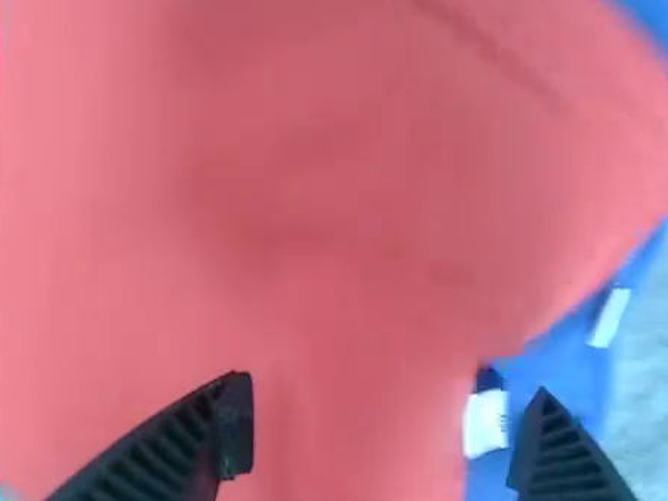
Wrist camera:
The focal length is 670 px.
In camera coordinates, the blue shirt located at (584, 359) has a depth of 18.7 centimetres.
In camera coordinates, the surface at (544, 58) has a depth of 16.6 centimetres.
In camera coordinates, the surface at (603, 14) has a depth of 16.6 centimetres.
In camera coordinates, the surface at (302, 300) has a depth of 18.0 centimetres.
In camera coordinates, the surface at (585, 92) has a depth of 16.8 centimetres.
